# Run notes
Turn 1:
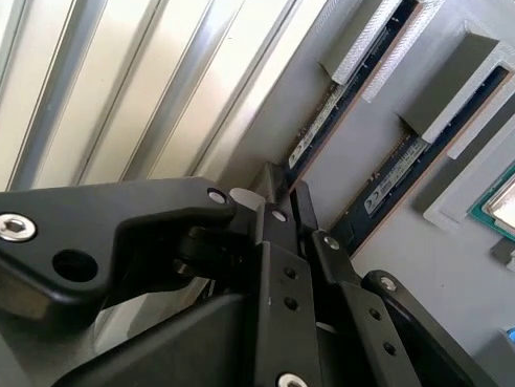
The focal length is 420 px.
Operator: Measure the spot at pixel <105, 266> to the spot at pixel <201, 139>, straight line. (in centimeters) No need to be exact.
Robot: approx. 10cm
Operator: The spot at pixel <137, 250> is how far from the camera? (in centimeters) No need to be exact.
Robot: approx. 9cm
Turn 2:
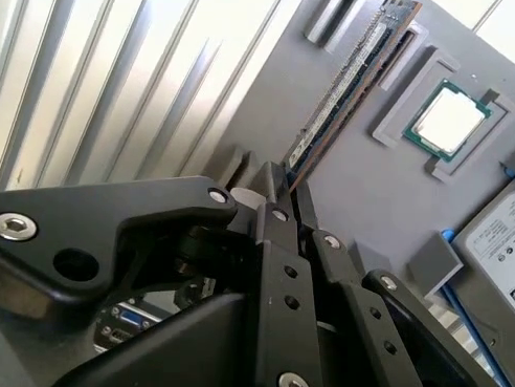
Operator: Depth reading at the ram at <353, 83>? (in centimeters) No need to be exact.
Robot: approx. 14cm
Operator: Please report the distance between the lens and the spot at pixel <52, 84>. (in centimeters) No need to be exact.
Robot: approx. 25cm
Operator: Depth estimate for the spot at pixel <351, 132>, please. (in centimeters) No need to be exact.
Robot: approx. 25cm
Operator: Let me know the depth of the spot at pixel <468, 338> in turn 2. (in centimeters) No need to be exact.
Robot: approx. 34cm
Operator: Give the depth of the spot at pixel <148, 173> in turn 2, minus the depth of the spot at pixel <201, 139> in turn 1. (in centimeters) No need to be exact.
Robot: 11cm
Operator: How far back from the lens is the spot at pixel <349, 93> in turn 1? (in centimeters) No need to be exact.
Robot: approx. 13cm
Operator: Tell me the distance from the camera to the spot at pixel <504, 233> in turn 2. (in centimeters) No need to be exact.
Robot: approx. 24cm
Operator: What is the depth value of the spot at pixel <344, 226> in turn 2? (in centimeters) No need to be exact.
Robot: approx. 28cm
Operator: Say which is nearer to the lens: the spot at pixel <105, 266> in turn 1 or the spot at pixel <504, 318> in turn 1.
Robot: the spot at pixel <105, 266> in turn 1
